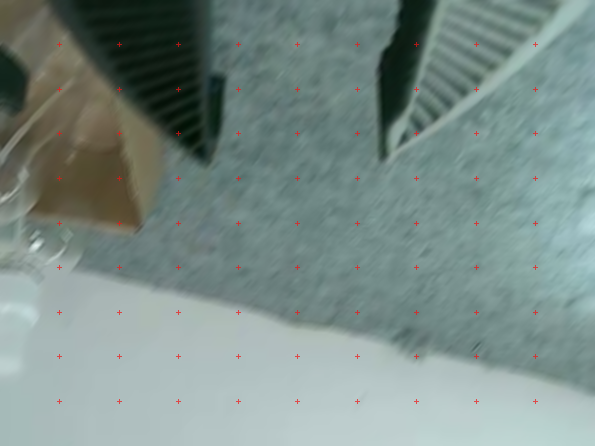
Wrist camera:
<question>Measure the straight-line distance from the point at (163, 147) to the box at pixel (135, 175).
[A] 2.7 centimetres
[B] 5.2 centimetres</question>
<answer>B</answer>
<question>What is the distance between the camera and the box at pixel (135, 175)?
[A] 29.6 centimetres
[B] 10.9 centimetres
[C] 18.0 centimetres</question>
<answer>A</answer>
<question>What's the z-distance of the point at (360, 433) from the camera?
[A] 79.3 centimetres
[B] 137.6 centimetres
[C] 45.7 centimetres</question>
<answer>C</answer>
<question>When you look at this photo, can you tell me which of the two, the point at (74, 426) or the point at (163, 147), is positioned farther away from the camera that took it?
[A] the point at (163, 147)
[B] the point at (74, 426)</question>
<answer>B</answer>
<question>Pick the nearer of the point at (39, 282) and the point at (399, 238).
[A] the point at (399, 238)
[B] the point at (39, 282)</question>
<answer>B</answer>
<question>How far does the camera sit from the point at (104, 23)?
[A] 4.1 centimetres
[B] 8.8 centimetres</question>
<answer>B</answer>
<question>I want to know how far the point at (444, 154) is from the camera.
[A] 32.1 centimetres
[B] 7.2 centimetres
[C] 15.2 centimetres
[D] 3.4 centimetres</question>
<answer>A</answer>
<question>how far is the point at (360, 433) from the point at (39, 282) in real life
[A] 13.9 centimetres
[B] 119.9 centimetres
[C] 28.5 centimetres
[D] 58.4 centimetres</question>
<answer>C</answer>
